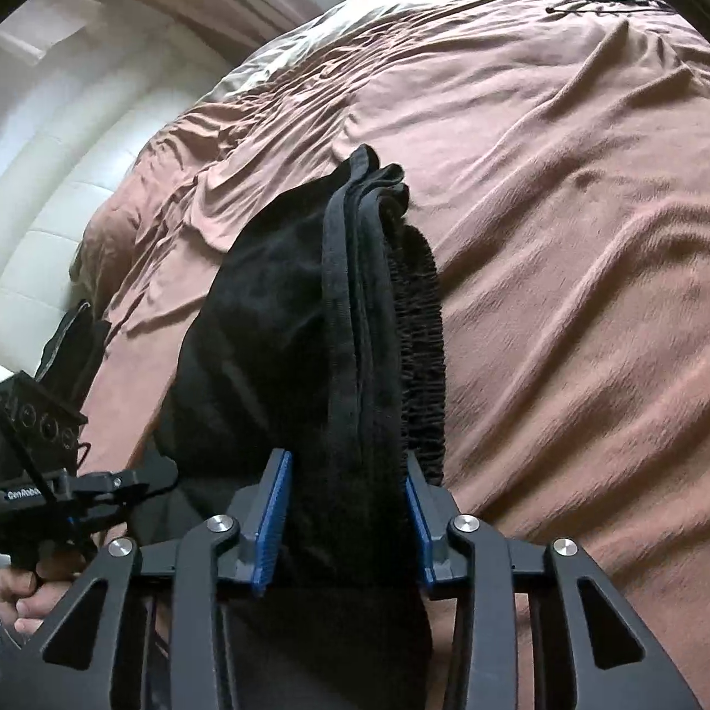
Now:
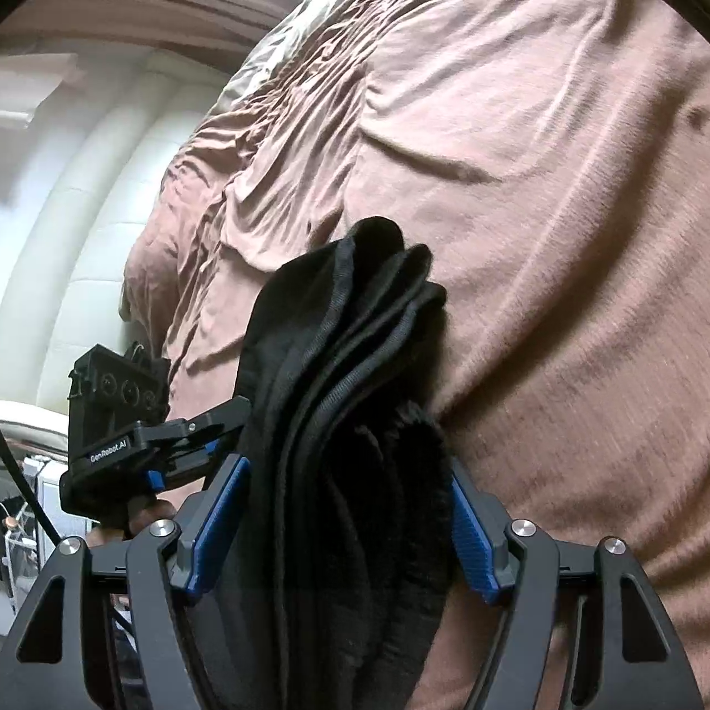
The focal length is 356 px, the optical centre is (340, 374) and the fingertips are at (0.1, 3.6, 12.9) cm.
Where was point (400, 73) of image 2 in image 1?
[378, 110]
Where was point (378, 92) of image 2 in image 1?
[355, 122]
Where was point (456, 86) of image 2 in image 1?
[415, 133]
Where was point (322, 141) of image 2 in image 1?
[297, 152]
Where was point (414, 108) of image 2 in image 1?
[378, 143]
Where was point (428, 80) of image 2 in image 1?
[398, 121]
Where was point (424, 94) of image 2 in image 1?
[390, 133]
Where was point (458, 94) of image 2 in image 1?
[414, 140]
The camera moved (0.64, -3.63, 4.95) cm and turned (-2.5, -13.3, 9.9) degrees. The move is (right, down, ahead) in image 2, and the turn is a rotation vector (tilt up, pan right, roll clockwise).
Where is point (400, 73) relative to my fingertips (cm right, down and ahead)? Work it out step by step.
Same point in image 1: (378, 110)
Lens distortion: too large to triangulate
Depth ≈ 18.1 cm
Right of the camera ≈ 4.3 cm
Down from the camera ≈ -21.5 cm
From the fingertips = (right, down, depth) − fingertips = (4.3, -21.5, 18.1) − (0.1, 3.6, 12.9) = (4.2, -25.1, 5.2) cm
Would the fingertips close on that exact spot? no
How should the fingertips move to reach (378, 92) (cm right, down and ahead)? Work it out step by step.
Same point in image 1: (355, 122)
Lens distortion: too large to triangulate
Depth ≈ 20.0 cm
Right of the camera ≈ 2.8 cm
Down from the camera ≈ -20.9 cm
From the fingertips = (right, down, depth) − fingertips = (2.8, -20.9, 20.0) − (0.1, 3.6, 12.9) = (2.7, -24.5, 7.1) cm
Would the fingertips close on that exact spot? no
